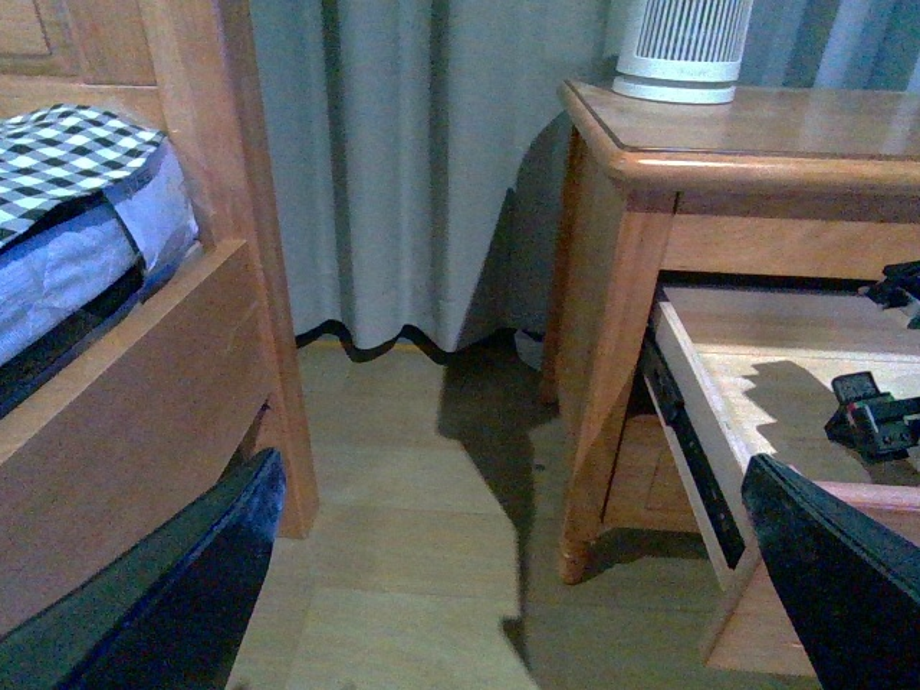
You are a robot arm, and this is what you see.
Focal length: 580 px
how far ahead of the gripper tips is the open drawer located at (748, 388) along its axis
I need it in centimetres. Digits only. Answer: 23.6
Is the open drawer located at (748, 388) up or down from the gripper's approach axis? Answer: down
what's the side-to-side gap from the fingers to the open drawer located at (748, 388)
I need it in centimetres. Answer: 18.1 right
